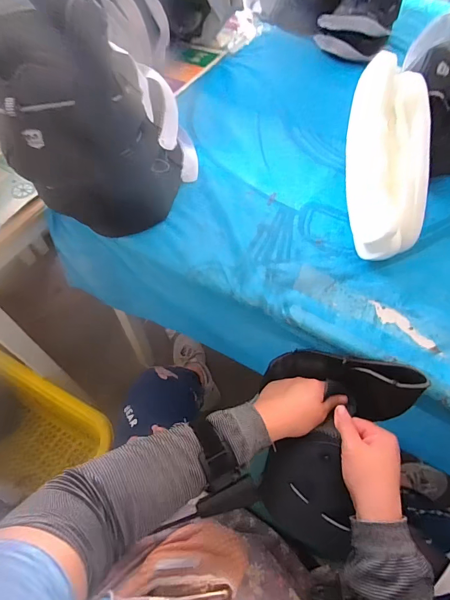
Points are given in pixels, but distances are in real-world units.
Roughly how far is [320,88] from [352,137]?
343 mm

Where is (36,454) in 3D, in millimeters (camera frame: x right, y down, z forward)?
(-578, 475, 1093)

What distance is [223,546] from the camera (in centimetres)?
46.1

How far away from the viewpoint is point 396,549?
352 mm

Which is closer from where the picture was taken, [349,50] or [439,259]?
[439,259]

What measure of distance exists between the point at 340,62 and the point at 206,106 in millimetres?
365

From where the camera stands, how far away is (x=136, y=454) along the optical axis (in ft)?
1.226

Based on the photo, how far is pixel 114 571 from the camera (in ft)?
1.554

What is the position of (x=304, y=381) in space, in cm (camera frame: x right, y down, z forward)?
(10.8, 10.9, 47.8)

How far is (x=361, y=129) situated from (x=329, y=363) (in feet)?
1.126

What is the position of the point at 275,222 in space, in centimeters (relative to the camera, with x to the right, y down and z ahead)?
(8.2, -12.5, 57.4)

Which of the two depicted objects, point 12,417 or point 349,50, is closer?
point 349,50

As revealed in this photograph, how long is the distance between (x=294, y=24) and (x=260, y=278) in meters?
0.800

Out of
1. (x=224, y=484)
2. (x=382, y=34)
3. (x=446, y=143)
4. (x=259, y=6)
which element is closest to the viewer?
(x=224, y=484)

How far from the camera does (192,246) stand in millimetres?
540

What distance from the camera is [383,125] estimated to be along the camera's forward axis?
49.3 centimetres

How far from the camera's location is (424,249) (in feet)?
1.813

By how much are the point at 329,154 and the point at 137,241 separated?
39.2 centimetres

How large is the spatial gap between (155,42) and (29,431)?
111.5cm

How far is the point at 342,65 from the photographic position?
0.830m

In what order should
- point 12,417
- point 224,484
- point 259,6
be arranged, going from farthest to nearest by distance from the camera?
1. point 12,417
2. point 259,6
3. point 224,484

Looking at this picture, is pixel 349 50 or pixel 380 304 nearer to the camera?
pixel 380 304

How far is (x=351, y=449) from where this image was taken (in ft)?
1.340
